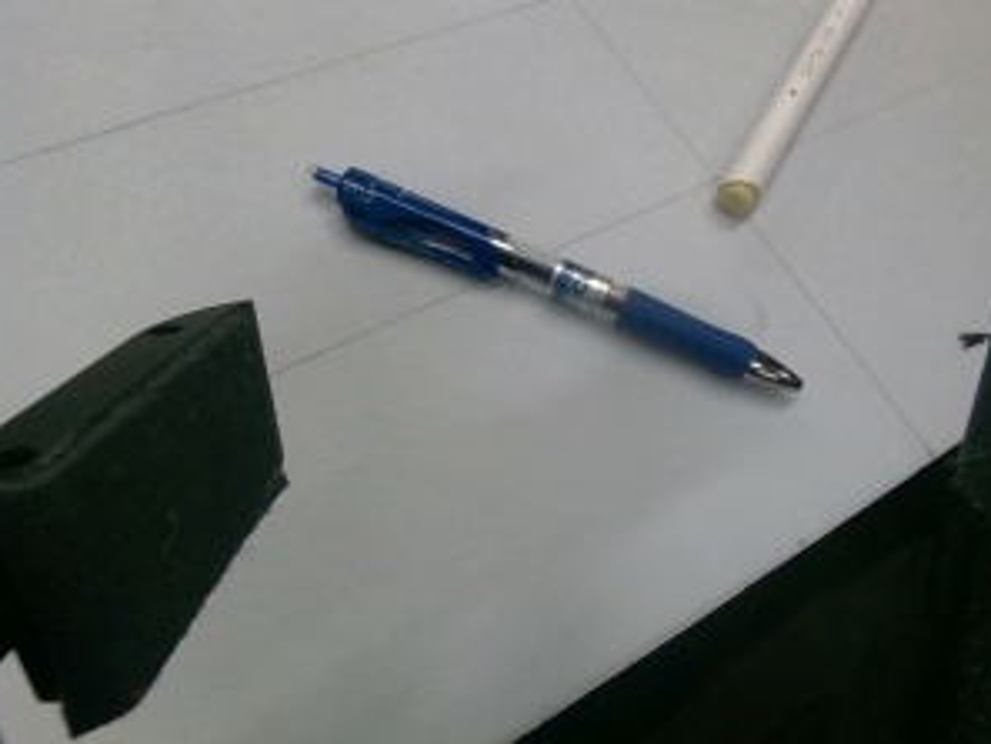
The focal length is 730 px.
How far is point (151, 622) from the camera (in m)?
0.069
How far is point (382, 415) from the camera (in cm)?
18.5
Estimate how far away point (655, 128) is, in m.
0.238
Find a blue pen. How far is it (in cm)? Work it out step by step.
Location: (392, 215)
Edge pixels: (317, 183), (799, 389)
Span in pixels = √((799 - 317)² + (389 - 183)²) = 524 px
Real span ≈ 15.0 cm
Distance from the camera = focal length × real span / span in pixels = 730 × 15.0 / 524 = 20.9 cm
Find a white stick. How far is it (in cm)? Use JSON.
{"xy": [769, 141], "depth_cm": 22.8}
